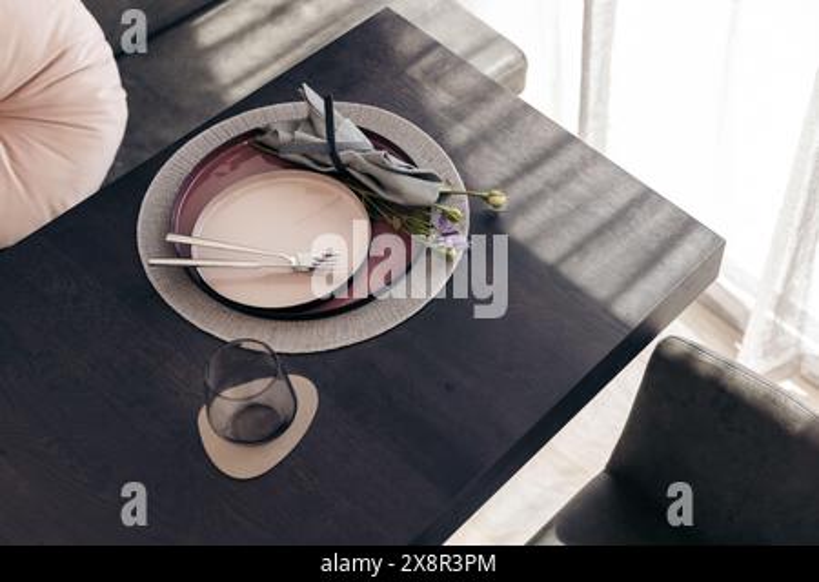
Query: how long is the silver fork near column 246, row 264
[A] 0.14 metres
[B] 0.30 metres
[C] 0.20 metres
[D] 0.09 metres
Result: [C]
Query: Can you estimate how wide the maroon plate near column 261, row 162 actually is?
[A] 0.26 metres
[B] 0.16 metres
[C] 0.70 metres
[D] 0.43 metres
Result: [A]
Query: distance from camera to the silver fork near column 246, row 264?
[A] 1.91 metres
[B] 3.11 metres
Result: [A]
